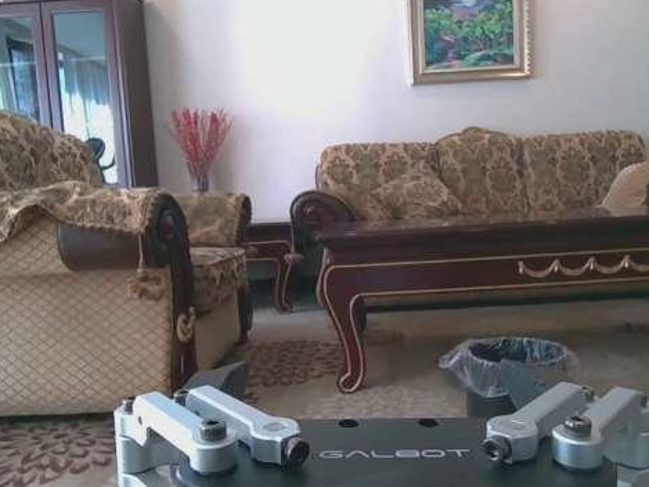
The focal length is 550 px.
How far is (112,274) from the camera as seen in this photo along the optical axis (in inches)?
59.24

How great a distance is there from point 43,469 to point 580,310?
2330mm

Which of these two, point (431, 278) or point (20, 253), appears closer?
point (20, 253)

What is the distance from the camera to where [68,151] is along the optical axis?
2.21 meters

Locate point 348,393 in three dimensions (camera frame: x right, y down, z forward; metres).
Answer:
(0.075, 0.474, 1.718)

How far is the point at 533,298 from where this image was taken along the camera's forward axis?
2.67 m

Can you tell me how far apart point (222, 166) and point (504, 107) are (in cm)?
196.1

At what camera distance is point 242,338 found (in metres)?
2.38

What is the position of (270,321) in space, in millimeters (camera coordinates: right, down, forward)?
(-276, 404, 2835)

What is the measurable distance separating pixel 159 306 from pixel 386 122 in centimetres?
252.9

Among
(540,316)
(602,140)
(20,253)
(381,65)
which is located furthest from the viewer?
(381,65)

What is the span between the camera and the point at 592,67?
11.715 feet

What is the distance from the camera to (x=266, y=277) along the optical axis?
3.65 m

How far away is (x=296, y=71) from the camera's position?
3701 millimetres

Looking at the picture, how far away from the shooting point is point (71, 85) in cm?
345.6

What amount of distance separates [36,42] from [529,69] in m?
3.12

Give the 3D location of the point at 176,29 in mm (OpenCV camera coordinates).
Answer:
(-995, -1442, 3724)

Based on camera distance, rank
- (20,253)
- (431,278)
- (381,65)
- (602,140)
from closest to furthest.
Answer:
(20,253)
(431,278)
(602,140)
(381,65)

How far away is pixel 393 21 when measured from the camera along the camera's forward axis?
3.63 metres

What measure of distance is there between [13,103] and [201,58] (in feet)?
3.93

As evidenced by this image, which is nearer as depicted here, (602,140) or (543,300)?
(543,300)

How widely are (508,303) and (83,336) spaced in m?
2.05
